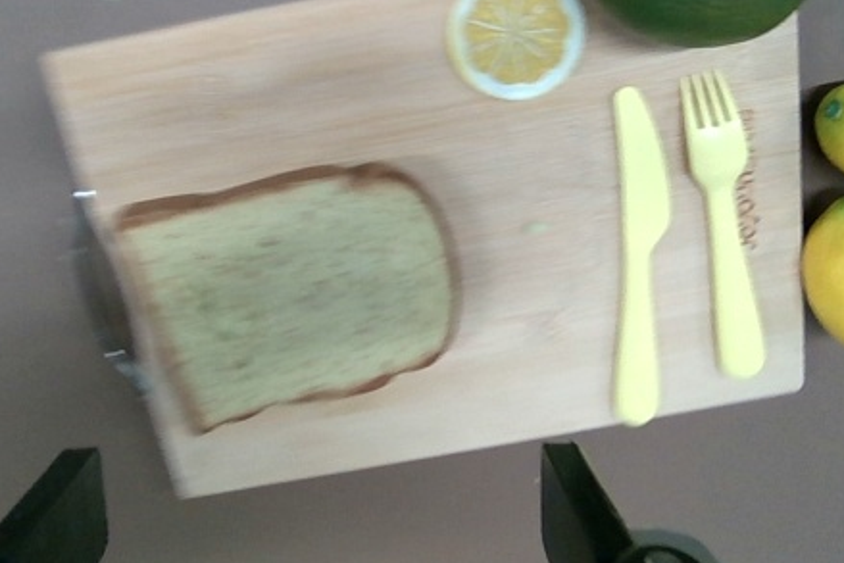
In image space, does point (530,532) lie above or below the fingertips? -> below
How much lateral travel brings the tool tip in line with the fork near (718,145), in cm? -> right: 16.8 centimeters
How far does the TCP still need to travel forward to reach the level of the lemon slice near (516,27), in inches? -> 6.8 inches
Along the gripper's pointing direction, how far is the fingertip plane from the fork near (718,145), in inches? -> 6.9 inches
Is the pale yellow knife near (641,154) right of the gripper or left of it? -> right
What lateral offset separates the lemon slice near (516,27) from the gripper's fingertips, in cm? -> right: 7.4 centimeters
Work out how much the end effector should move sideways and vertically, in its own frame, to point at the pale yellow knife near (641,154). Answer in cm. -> right: 13.5 centimeters, up: 5.3 centimeters
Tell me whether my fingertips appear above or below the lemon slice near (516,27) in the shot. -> below
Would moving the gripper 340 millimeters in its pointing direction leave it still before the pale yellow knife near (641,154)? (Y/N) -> N
